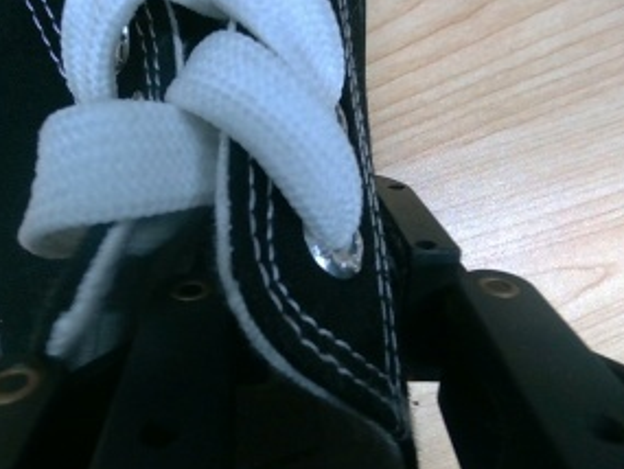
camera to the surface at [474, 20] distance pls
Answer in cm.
13.2
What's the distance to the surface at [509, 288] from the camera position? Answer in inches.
3.1
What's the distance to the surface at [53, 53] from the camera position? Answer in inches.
3.5
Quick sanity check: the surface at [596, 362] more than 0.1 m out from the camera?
no
